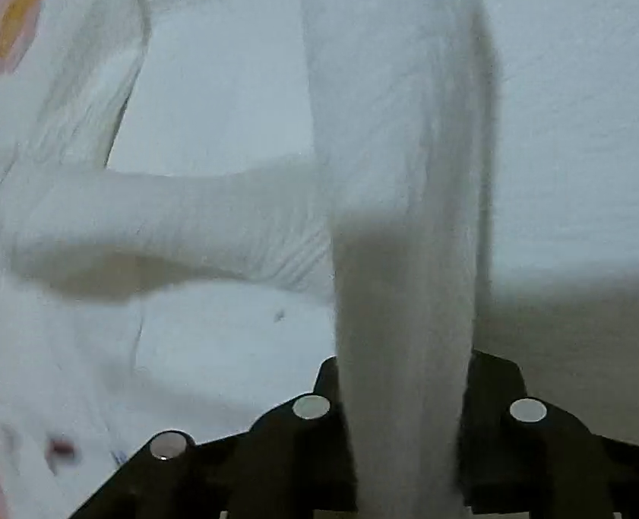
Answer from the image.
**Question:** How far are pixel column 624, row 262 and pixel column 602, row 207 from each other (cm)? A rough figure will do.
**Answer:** Looks like 2 cm.

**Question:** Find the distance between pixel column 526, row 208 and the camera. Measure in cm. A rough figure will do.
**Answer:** The depth is 14 cm.

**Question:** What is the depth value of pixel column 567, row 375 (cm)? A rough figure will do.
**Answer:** The depth is 13 cm.

